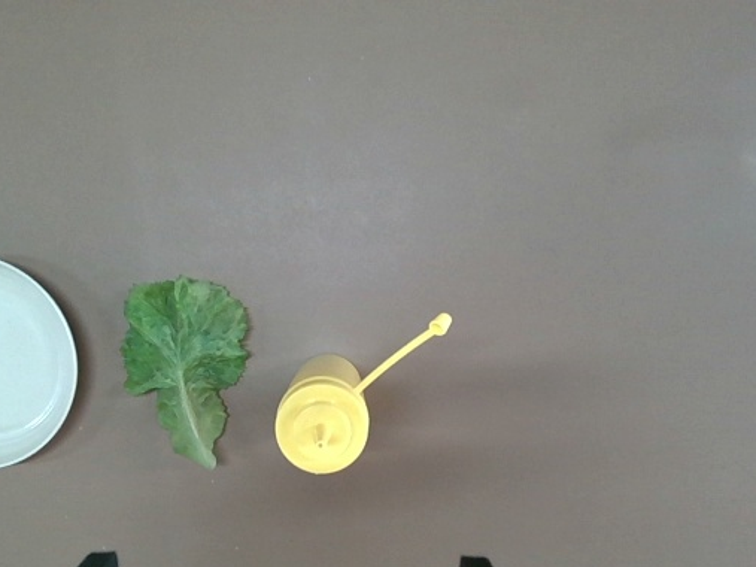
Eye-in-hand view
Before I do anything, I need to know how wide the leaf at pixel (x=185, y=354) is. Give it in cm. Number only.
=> 10.7
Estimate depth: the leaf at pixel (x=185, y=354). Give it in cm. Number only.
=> 52.2
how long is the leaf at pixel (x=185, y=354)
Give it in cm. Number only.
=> 15.8
